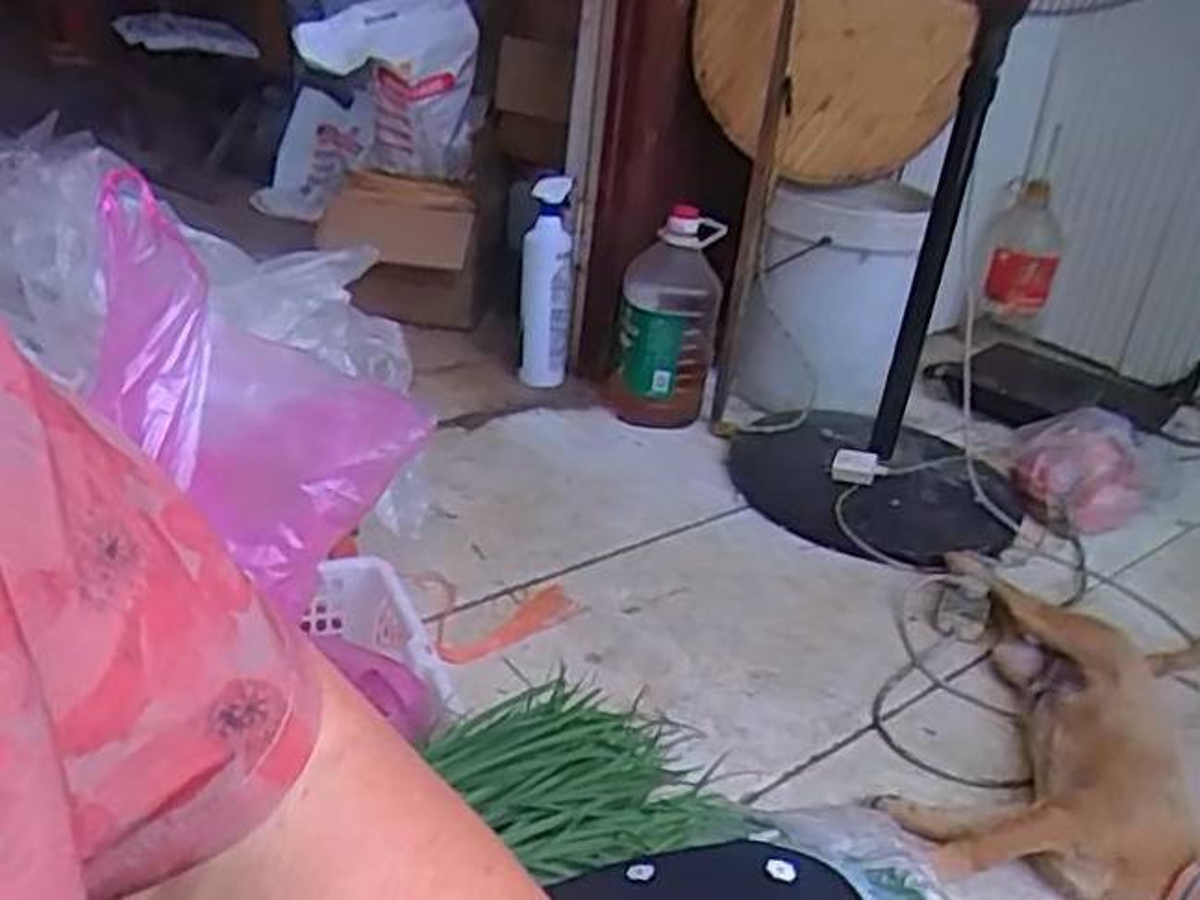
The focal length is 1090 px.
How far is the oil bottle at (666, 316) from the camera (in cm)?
181.0
